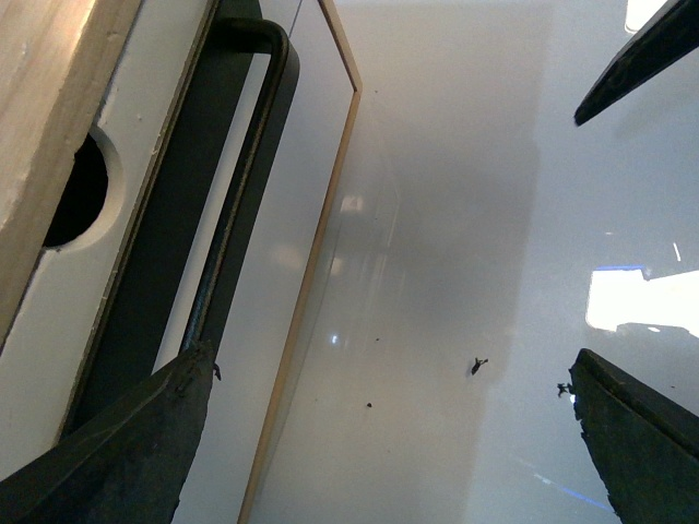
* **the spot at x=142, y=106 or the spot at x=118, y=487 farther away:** spot at x=142, y=106
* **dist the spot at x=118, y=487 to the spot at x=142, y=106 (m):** 0.120
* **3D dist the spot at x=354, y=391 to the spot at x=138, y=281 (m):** 0.186
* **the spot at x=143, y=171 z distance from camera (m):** 0.149
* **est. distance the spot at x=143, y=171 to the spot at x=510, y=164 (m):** 0.250
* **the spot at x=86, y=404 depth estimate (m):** 0.139
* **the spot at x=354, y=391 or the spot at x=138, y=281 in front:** spot at x=138, y=281
